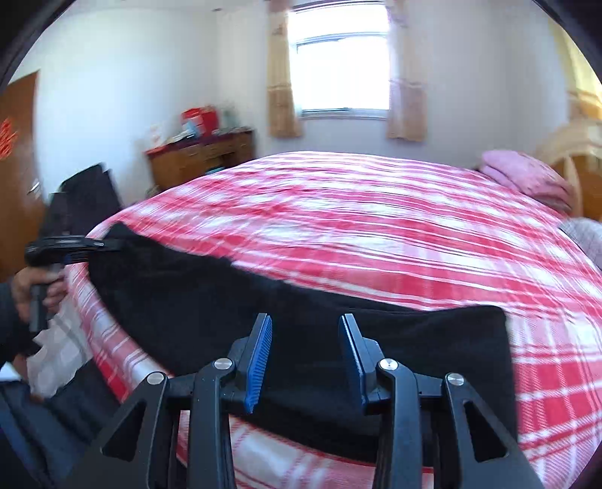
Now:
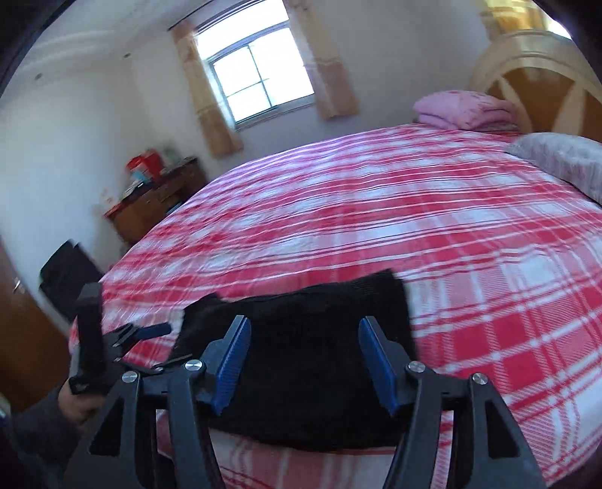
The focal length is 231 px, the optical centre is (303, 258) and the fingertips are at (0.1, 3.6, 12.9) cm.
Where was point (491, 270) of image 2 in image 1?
[559, 323]
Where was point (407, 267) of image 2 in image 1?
[496, 299]
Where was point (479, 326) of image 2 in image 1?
[553, 365]
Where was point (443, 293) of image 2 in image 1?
[527, 331]
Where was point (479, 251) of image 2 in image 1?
[549, 304]
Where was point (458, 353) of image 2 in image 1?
[541, 383]
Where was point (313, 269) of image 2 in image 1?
[405, 273]
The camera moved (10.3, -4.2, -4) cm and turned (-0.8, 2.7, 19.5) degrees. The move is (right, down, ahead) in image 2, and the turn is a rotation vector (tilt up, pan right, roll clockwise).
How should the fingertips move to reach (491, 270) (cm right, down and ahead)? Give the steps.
Same point in image 1: (559, 323)
Lens distortion: too large to triangulate
Estimated depth: about 18.6 cm
Right of the camera: about 20.2 cm
Down from the camera: about 1.2 cm
Offset = (right, down, depth) - fingertips = (20.2, 1.2, 18.6) - (0.1, 3.6, 12.9) = (20.1, -2.4, 5.7) cm
Between the fingers? no
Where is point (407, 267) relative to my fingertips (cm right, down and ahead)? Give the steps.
Same point in image 1: (496, 299)
Lens distortion: too large to triangulate
Estimated depth: about 25.3 cm
Right of the camera: about 12.3 cm
Down from the camera: about 1.0 cm
Offset = (right, down, depth) - fingertips = (12.3, 1.0, 25.3) - (0.1, 3.6, 12.9) = (12.2, -2.6, 12.4) cm
Between the fingers? no
